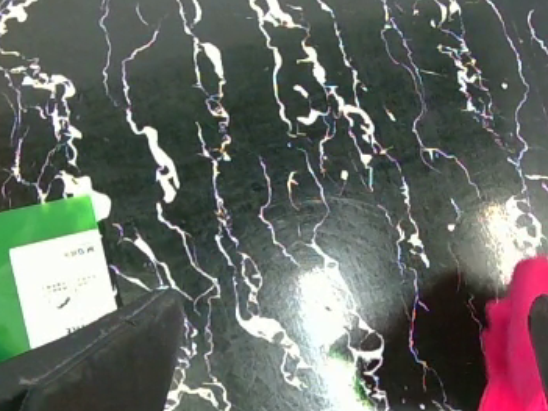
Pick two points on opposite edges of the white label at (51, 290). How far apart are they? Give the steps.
Real size ≈ 5.4 cm
Edges: (18, 299), (109, 277)
Apparent size = sqrt((109 - 18)^2 + (299 - 277)^2) = 94 px
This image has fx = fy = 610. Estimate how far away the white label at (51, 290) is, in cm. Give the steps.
Depth = focal length * real size / apparent size = 610 * 5.4 / 94 = 35.0 cm
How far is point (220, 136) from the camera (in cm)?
41.9
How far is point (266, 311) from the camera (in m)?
0.413
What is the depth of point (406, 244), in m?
0.448
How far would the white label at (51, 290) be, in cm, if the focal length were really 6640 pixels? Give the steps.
Depth = focal length * real size / apparent size = 6640 * 5.4 / 94 = 381.4 cm
